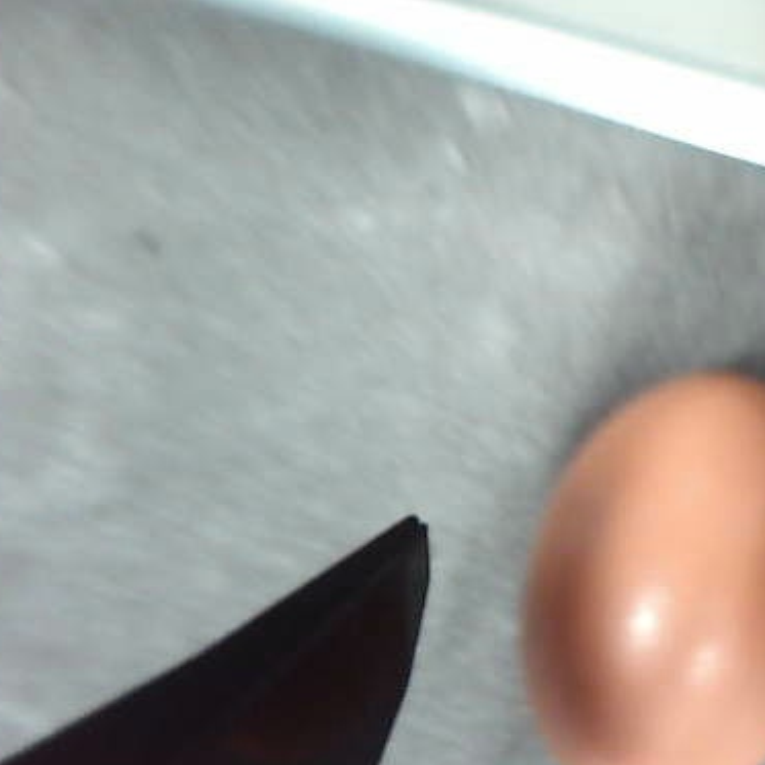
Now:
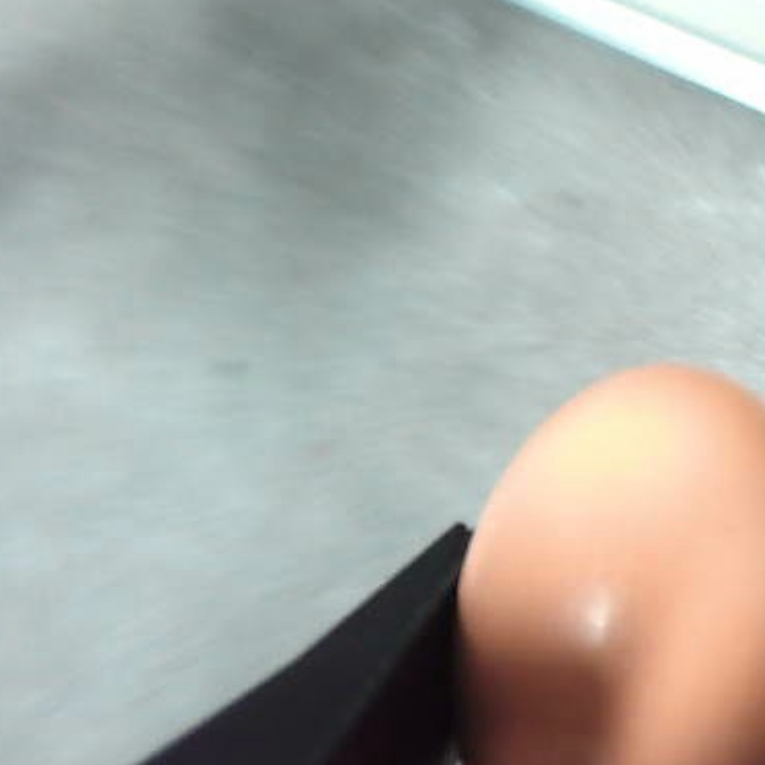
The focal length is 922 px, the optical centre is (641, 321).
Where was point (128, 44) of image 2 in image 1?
out of view
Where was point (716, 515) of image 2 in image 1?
moved
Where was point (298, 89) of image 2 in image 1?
out of view
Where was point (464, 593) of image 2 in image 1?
on the gripper
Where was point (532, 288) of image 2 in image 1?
[92, 402]
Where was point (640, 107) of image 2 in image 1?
[245, 72]
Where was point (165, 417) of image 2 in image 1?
out of view
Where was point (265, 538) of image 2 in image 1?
out of view
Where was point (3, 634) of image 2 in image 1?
out of view
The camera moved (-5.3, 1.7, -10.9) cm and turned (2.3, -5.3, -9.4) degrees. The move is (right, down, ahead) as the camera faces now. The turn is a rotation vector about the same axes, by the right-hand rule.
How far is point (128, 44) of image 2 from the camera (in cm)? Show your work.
In image 1: out of view, so can't triangulate
Depth ≈ 35.1 cm
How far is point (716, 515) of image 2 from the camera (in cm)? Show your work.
In image 1: it moved, so can't triangulate
Depth ≈ 9.1 cm
